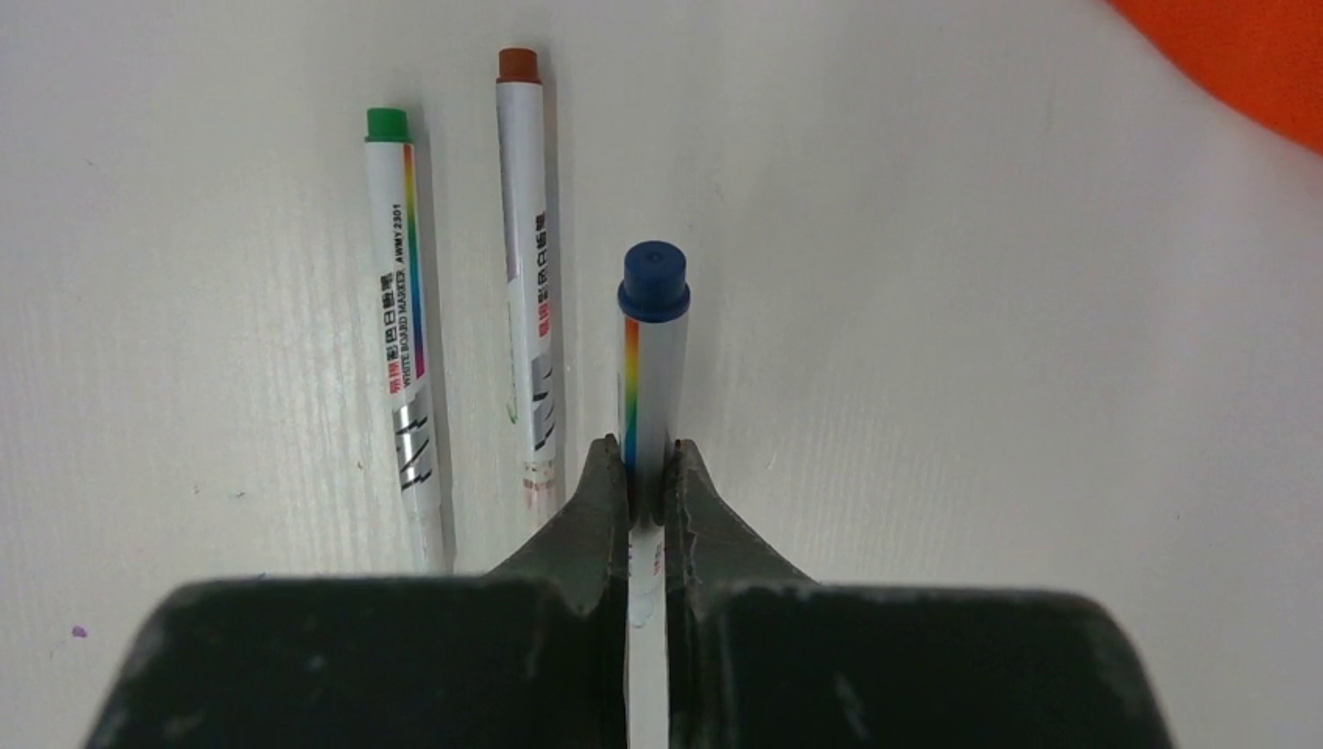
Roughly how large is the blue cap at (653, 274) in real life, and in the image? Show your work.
Actual size: about 1.1 cm
Opposite edges: (653, 241), (653, 322)
Size in pixels = 322 - 241 = 81 px
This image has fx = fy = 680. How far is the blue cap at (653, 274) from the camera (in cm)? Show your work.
Distance = focal length * actual size / size in pixels = 680 * 1.1 / 81 = 9.2 cm
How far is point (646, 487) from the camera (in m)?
0.111
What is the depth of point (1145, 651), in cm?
21.9
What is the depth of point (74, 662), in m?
0.191
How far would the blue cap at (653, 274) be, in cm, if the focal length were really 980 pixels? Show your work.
Distance = focal length * actual size / size in pixels = 980 * 1.1 / 81 = 13.3 cm
